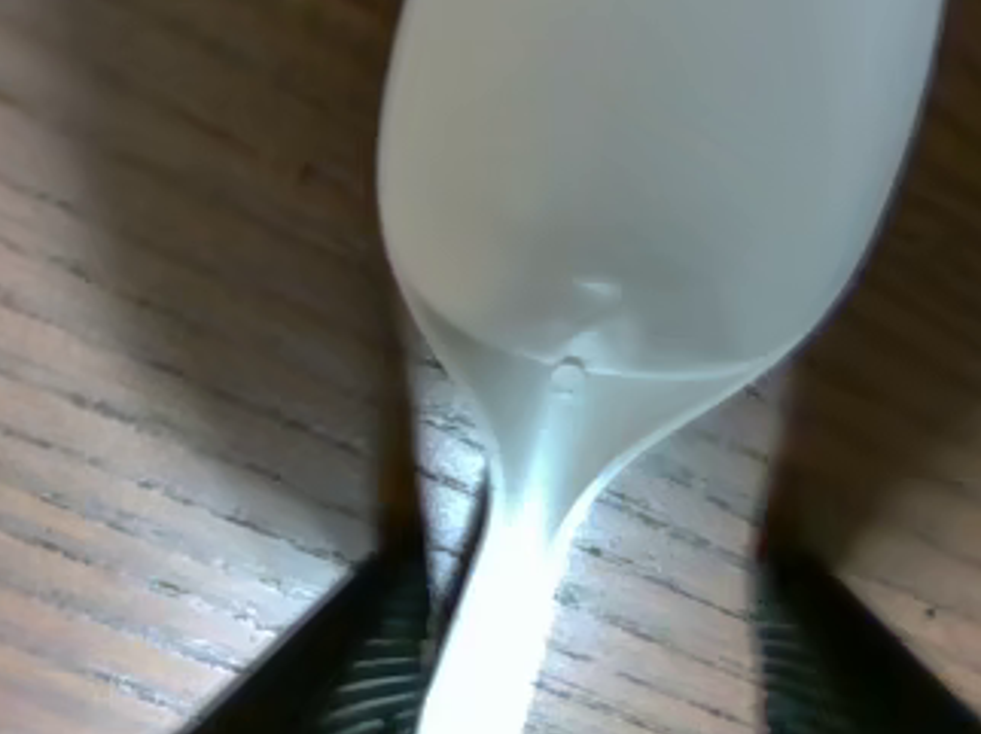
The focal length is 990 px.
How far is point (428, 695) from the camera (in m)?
0.097
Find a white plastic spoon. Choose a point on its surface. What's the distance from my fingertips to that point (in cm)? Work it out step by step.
Where the fingertips would meet: at (572, 599), depth ≈ 9.5 cm
White plastic spoon: at (671, 28), depth ≈ 6.8 cm
Ahead = object depth - fingertip depth = 6.8 - 9.5 = -2.7 cm
Right of the fingertips ≈ 0.7 cm
Down from the fingertips ≈ -4.9 cm
Distance = sqrt(ahead^2 + right^2 + down^2) = sqrt((-2.7)^2 + 0.7^2 + (-4.9)^2) = 5.6 cm
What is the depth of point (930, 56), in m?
0.072
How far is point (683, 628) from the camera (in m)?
0.100
